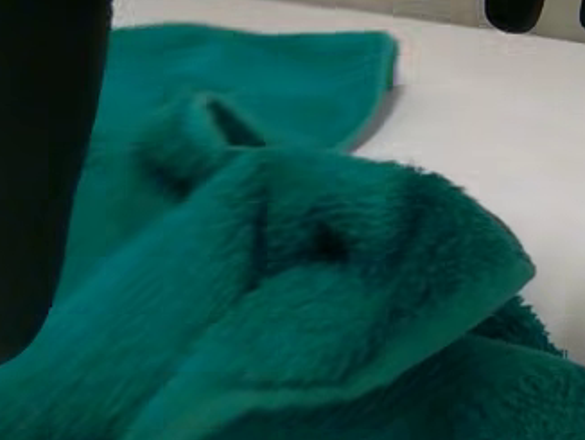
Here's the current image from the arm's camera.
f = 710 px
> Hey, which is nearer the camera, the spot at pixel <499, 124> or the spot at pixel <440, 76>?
the spot at pixel <499, 124>
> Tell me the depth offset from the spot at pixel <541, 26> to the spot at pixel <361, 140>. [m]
-0.231 meters
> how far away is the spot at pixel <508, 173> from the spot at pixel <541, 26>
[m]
0.336 meters
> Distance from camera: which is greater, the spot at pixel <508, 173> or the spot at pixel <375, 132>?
the spot at pixel <375, 132>
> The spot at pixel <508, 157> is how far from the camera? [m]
0.384 meters
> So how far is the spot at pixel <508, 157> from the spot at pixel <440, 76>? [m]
0.156 meters
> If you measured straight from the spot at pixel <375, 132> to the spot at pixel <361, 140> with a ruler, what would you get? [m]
0.016 meters
